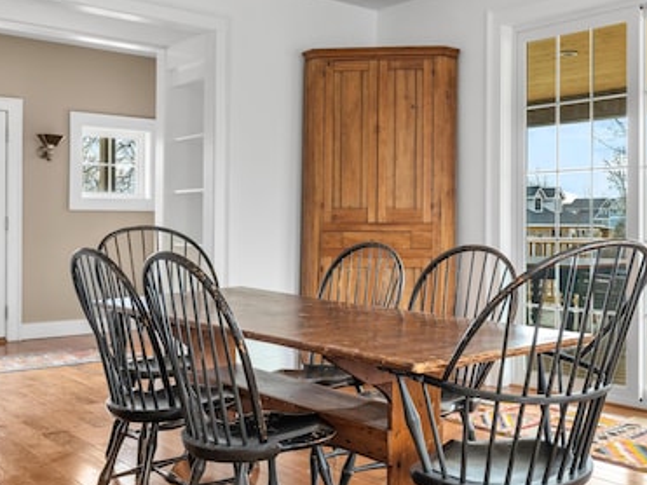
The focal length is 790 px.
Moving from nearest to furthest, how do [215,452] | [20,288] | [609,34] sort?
[215,452]
[609,34]
[20,288]

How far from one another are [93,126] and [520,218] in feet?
14.1

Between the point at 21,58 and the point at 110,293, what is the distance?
5074 mm

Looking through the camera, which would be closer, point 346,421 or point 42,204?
point 346,421

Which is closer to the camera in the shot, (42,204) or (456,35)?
(456,35)

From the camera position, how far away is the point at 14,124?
695cm

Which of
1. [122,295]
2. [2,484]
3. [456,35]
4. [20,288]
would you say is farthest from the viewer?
[20,288]

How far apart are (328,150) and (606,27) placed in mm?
1902

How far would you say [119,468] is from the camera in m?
3.47

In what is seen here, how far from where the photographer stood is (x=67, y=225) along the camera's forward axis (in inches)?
288

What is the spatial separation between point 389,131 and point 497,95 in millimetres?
737

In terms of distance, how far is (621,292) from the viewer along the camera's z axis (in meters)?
1.86

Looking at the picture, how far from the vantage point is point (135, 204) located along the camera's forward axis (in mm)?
7753

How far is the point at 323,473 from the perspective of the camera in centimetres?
243

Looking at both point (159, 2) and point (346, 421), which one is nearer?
point (346, 421)

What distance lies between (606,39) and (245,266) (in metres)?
2.66

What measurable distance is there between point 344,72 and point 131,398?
3.12m

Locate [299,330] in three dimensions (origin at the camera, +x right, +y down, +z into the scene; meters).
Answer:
(-0.07, 0.28, 2.50)

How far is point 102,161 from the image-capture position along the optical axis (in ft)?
24.9

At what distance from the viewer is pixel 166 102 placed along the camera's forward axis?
574 cm

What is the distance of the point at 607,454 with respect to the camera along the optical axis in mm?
3468

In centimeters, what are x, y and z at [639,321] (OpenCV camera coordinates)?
(175, 44, 426)

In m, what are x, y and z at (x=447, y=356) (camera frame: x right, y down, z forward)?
(0.32, 0.30, 2.04)
